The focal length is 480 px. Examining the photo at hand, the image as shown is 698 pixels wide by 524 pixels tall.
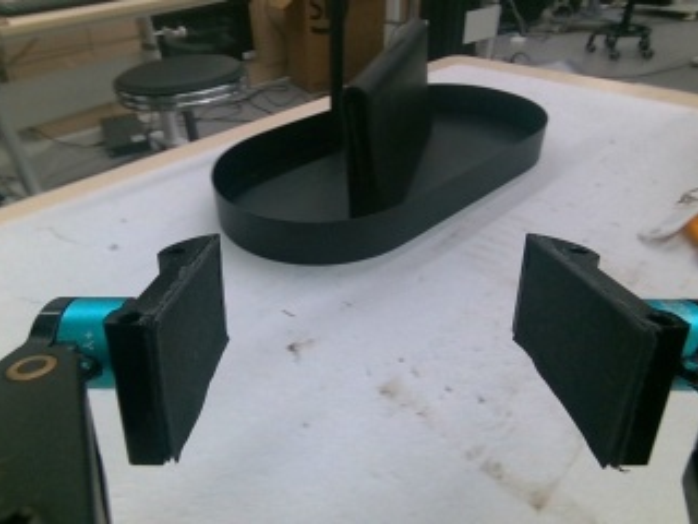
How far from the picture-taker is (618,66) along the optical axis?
2.84 meters

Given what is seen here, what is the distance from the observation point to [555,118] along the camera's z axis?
18.39 inches

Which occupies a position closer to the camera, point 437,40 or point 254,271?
point 254,271

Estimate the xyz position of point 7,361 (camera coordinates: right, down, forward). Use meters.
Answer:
(-0.049, 0.014, 0.066)

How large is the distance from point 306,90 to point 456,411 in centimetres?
261.3

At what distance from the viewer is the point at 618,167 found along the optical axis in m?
0.38

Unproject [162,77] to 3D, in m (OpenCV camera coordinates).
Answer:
(-0.430, -0.425, 1.070)

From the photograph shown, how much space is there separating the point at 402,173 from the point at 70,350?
0.30 m

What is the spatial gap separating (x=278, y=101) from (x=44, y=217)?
2.29 meters

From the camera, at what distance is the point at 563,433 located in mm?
192

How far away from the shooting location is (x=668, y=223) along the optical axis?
0.31 metres

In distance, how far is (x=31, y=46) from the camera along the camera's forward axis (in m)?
1.62

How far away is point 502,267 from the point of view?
279 mm

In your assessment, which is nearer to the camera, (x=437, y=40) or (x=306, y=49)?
(x=437, y=40)

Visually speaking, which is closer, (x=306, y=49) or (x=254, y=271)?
(x=254, y=271)

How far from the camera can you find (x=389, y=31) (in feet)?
7.14

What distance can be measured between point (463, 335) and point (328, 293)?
0.248ft

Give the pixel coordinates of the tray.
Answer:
(304, 223)
